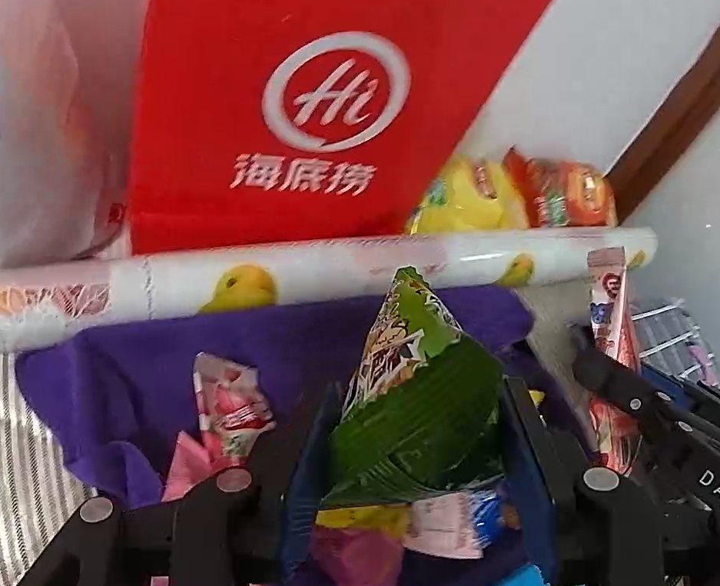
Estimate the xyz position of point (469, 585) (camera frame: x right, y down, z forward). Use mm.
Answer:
(57, 167, 226)

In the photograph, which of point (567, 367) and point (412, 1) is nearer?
point (412, 1)

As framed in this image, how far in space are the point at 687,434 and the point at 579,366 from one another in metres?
0.069

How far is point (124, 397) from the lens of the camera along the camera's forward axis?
0.246 m

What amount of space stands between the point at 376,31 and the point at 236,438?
227 millimetres

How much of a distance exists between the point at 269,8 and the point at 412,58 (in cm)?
9.0

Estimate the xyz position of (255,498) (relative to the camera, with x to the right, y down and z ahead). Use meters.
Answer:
(-0.019, 0.036, 0.075)

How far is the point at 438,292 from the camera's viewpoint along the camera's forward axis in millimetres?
366

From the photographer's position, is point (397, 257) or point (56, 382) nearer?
point (56, 382)

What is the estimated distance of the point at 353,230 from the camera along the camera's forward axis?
36.7 centimetres

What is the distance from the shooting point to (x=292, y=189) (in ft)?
1.028

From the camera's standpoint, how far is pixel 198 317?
275 mm

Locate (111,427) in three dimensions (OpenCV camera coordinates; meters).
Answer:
(-0.136, 0.073, 0.224)

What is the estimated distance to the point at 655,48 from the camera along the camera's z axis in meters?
0.472

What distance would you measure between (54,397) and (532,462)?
263mm

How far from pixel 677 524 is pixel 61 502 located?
0.281 metres

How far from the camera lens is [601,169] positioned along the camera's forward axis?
67.2cm

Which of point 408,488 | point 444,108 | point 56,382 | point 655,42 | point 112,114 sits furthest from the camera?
point 655,42

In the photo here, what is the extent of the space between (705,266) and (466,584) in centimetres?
62.7

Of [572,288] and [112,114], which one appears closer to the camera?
[112,114]

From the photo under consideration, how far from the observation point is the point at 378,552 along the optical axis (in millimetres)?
197

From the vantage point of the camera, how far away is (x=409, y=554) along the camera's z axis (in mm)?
257

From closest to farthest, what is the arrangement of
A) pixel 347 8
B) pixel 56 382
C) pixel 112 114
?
pixel 347 8 → pixel 56 382 → pixel 112 114
